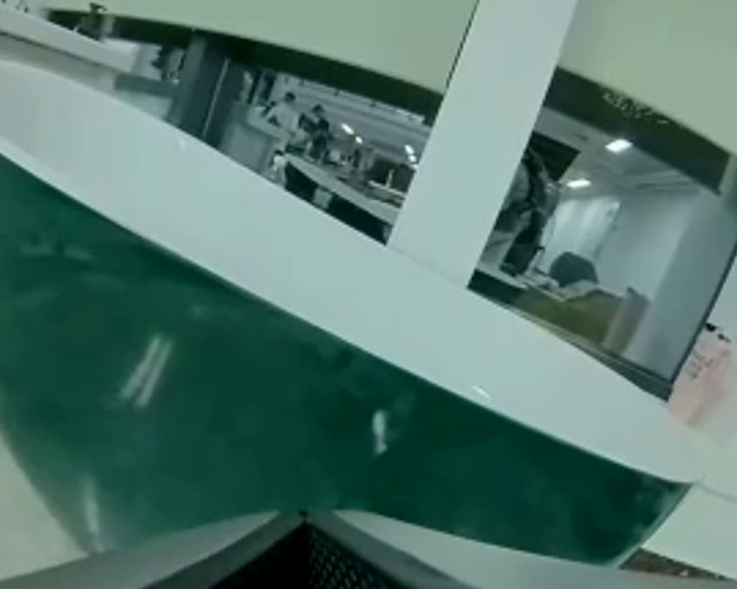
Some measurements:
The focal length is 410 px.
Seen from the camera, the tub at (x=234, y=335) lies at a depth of 29 centimeters.
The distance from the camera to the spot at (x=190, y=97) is 115 centimeters.
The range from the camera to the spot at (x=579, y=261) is 126 centimeters.
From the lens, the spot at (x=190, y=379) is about 30 centimeters away.
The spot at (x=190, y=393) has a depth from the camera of 31 centimeters.
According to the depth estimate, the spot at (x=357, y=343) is 29 centimeters from the camera.
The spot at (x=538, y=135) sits 116 centimeters from the camera.
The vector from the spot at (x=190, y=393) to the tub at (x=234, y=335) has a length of 7 centimeters.
